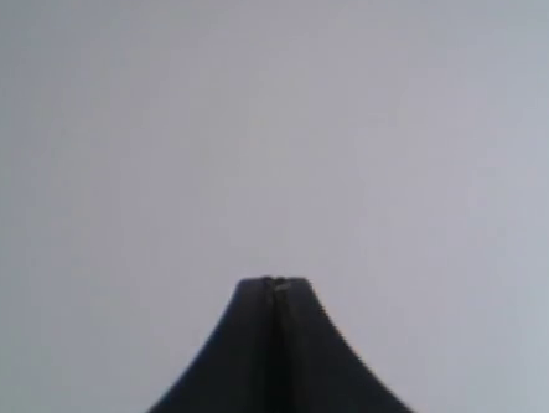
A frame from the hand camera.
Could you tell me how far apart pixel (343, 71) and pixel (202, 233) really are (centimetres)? 15.6 centimetres
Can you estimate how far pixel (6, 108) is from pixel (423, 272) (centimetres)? 32.2 centimetres
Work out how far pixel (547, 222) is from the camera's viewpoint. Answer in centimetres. 43.6 centimetres
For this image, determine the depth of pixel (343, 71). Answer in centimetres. 44.0 centimetres
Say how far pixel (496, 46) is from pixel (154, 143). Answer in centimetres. 25.8 centimetres
